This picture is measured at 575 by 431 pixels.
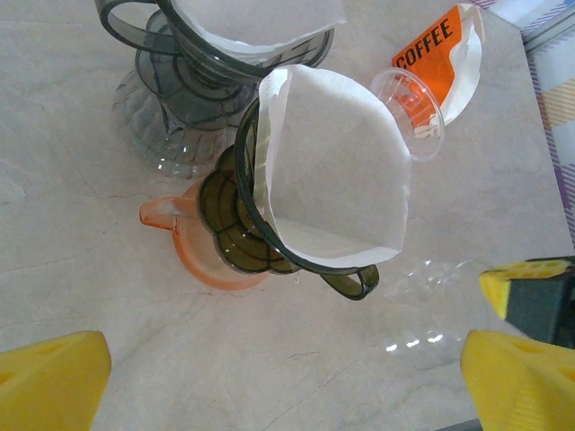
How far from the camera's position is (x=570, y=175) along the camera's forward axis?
71.2cm

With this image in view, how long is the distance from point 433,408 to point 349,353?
0.130m

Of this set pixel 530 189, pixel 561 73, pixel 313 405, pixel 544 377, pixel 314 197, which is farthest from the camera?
pixel 561 73

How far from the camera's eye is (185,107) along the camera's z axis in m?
0.229

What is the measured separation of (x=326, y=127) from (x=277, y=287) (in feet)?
0.594

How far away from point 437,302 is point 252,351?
25.3cm

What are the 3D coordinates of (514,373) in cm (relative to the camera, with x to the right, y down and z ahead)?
(4.9, 3.3, 7.4)

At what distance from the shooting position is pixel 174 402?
0.887ft

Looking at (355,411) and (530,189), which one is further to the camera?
(530,189)

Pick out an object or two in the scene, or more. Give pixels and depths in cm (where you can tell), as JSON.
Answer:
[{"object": "coffee filter", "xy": [338, 171], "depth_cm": 21.8}, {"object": "dark dripper", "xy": [247, 224]}, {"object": "orange cup", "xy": [193, 256], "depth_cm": 29.8}, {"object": "orange pouch", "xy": [444, 56], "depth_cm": 43.7}]

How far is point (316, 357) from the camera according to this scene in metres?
0.337

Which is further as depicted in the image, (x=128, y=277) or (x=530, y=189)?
(x=530, y=189)

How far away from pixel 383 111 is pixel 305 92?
49 mm

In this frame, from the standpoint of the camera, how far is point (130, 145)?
293 mm

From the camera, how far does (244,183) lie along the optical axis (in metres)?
0.161

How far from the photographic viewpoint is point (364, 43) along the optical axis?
49.2cm

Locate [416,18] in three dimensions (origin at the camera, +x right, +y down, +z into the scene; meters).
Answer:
(0.220, -0.326, 0.573)

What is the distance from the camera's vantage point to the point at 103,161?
0.948 ft
